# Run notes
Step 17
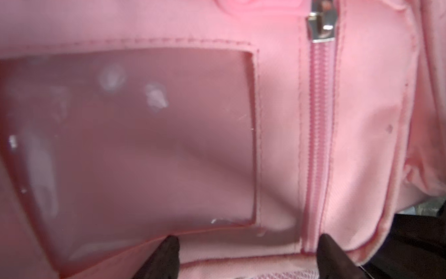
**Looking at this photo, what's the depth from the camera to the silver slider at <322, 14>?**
6.9 cm.

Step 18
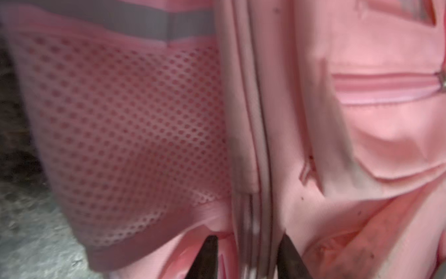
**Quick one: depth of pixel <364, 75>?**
7.1 cm.

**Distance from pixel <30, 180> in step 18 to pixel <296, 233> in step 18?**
11.9 cm.

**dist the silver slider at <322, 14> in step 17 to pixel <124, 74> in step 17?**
6.9 cm.

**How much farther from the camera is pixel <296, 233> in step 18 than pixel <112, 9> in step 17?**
4.4 cm.

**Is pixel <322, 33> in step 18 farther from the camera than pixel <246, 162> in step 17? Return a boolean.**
False

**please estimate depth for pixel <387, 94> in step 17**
8.9 cm.

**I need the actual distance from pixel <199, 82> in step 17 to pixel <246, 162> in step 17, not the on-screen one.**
3.9 cm.

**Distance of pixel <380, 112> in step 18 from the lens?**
7.8 cm.

